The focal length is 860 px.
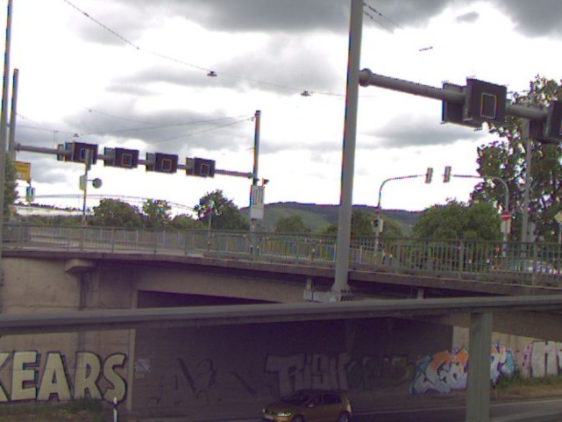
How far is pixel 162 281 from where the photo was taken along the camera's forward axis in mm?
35842

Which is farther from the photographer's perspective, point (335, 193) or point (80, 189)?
point (80, 189)

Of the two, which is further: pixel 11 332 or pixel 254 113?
pixel 254 113

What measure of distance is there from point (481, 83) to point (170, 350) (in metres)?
18.0

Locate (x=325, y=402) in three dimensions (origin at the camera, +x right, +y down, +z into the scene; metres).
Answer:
(1.82, 7.91, 37.68)

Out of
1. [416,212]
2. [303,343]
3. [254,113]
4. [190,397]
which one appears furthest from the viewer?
[416,212]

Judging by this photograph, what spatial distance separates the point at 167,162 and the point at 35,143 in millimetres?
9922

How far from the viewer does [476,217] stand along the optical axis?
249 feet

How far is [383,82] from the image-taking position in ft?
88.4

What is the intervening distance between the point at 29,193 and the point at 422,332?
82.2ft

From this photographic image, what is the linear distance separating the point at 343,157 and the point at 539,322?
690 cm

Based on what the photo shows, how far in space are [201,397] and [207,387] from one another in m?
0.57

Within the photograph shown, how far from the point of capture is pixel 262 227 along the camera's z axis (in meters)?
29.1

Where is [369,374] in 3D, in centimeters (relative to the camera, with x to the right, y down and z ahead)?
(461, 844, 4767)

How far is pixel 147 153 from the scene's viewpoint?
58676 mm

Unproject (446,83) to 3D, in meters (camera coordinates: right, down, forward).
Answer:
(5.11, -3.84, 28.58)

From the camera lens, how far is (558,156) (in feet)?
274

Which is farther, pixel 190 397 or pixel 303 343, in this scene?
pixel 303 343

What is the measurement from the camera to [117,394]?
37.6m

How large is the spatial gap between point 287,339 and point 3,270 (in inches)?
609

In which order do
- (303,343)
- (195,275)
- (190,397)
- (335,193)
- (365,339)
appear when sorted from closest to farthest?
1. (335,193)
2. (195,275)
3. (190,397)
4. (303,343)
5. (365,339)

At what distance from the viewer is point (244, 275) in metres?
31.8

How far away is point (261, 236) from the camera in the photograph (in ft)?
95.4
